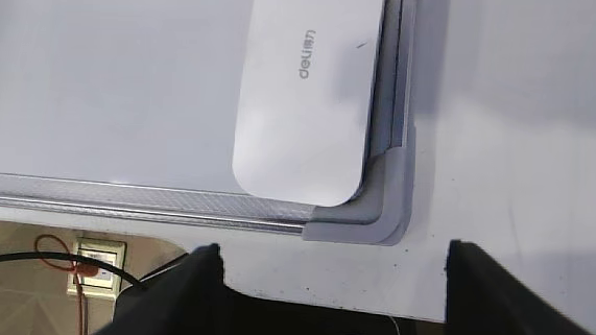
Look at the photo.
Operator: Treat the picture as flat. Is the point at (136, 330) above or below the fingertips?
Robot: below
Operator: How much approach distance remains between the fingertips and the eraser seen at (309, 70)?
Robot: 13.0 centimetres
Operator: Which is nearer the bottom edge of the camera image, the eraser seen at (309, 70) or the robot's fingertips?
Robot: the robot's fingertips
